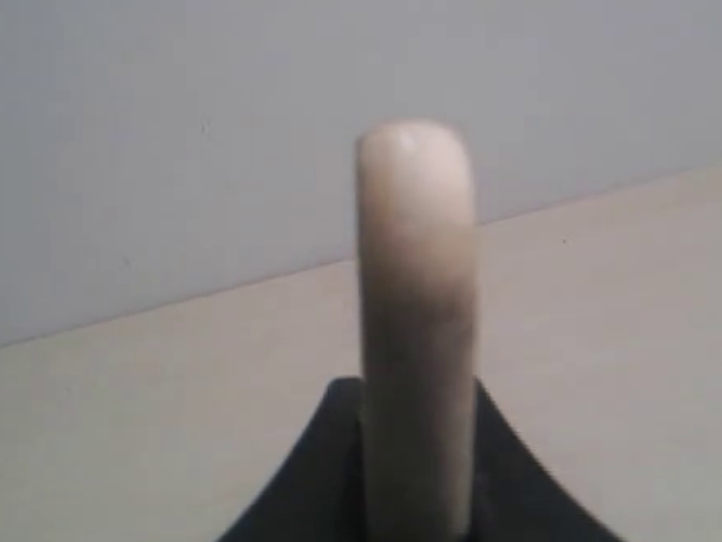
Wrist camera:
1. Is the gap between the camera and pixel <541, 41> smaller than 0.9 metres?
yes
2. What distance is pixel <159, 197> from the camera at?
approx. 0.555 metres
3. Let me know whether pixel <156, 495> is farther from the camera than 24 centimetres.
yes
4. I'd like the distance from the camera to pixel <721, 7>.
approx. 0.479 metres
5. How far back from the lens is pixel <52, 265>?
approx. 0.587 metres
